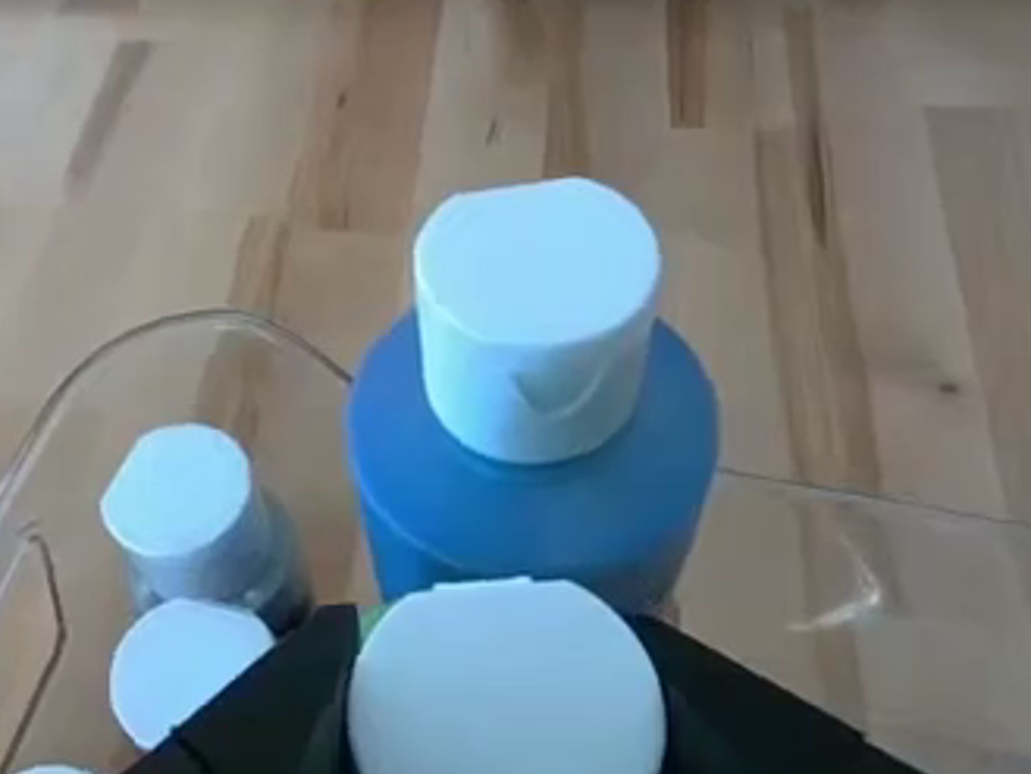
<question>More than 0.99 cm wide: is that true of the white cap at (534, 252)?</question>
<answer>Yes</answer>
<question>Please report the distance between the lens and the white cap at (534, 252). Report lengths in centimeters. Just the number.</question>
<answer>11.2</answer>
